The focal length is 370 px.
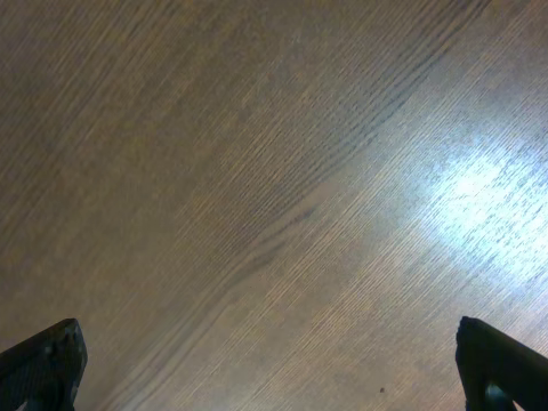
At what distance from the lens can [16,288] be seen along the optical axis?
0.29m

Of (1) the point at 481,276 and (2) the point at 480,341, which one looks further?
(1) the point at 481,276

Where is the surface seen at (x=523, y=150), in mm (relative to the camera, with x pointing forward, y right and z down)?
(300, 199, -44)

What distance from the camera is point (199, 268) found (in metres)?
0.30

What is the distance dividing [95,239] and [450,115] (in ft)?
0.96

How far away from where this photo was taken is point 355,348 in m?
0.33

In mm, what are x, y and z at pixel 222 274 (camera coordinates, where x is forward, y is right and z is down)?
(302, -43, 56)

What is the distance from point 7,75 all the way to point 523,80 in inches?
15.04

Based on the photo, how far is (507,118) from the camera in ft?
0.96

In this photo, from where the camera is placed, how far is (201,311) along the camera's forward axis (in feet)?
1.01

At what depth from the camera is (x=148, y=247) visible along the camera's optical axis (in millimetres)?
291

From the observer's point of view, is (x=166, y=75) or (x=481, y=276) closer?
(x=166, y=75)

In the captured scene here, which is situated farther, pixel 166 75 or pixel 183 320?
pixel 183 320

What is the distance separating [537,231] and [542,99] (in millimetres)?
108

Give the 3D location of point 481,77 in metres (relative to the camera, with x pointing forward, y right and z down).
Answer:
(0.284, 0.157, -0.098)

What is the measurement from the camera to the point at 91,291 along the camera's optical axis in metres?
0.29

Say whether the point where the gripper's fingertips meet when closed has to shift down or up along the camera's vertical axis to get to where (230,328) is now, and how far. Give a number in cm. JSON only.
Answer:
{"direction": "down", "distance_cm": 7.0}

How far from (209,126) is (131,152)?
0.06 meters

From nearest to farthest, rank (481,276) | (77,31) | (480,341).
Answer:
1. (480,341)
2. (77,31)
3. (481,276)

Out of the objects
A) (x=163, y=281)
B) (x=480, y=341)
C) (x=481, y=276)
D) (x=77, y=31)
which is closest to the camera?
(x=480, y=341)

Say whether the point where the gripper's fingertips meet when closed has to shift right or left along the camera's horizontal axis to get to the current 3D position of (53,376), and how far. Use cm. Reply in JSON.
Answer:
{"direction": "left", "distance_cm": 4.7}

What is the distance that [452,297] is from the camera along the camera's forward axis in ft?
1.07

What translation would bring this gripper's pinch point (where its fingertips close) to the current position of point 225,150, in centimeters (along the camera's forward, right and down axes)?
(18.5, -3.4, -7.6)

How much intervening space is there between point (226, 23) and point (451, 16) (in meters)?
0.16

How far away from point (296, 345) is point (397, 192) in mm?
156

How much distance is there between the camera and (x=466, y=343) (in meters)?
0.09

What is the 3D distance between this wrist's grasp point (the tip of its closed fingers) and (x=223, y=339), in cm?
23.8
